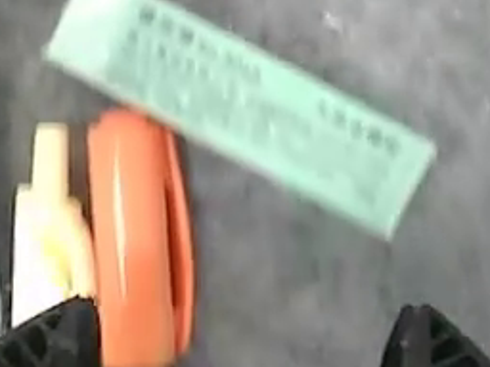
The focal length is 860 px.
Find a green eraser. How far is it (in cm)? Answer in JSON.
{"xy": [234, 98], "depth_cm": 13.0}
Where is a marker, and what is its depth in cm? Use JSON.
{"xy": [140, 207], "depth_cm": 13.8}
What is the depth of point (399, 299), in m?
0.149
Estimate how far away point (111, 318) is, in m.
0.138
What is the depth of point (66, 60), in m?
0.131
